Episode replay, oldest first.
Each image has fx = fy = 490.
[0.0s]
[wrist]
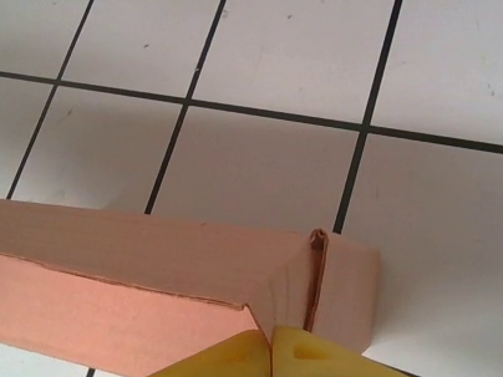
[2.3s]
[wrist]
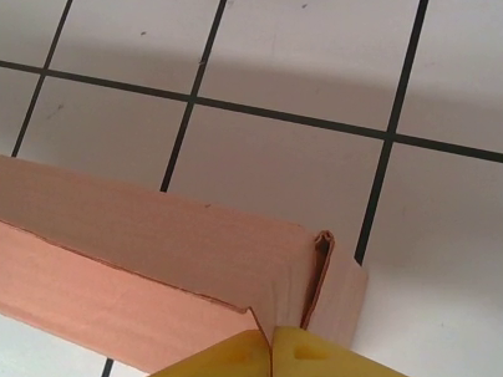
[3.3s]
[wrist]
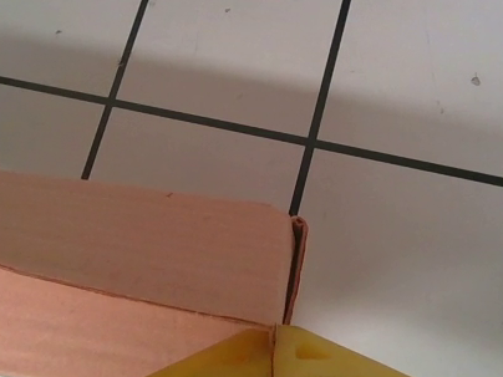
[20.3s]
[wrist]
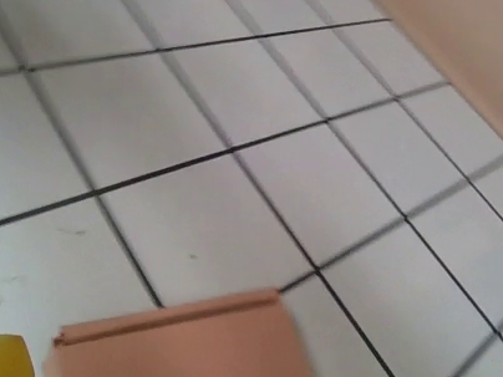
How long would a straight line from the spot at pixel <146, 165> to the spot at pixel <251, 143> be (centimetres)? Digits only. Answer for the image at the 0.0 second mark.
6.1
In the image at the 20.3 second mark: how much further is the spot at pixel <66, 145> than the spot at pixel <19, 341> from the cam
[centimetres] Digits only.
19.8
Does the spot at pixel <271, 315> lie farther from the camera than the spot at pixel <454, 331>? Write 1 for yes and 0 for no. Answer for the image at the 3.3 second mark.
0
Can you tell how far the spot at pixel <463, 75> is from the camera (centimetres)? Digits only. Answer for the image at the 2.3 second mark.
20.8
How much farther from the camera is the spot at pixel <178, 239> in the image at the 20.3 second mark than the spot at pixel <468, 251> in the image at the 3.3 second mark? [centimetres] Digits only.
9.0
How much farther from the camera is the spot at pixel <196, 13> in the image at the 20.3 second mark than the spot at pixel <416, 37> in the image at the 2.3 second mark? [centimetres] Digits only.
19.6
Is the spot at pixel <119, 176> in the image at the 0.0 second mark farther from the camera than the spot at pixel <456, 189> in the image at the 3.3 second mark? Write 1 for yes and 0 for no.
1
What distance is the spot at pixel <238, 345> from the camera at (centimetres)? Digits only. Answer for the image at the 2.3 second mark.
8.3
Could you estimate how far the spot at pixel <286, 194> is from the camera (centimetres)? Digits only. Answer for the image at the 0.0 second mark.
23.4
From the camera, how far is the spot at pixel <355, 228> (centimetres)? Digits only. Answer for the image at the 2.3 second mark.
21.0
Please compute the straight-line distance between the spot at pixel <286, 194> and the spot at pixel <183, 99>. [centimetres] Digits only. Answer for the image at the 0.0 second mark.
8.5
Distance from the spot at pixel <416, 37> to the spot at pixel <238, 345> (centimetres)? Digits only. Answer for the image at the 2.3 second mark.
18.1
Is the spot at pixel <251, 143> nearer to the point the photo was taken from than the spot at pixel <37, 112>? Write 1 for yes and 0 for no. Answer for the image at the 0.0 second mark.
1
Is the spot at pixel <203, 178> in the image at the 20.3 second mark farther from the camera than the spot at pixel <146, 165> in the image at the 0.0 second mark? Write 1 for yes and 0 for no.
1
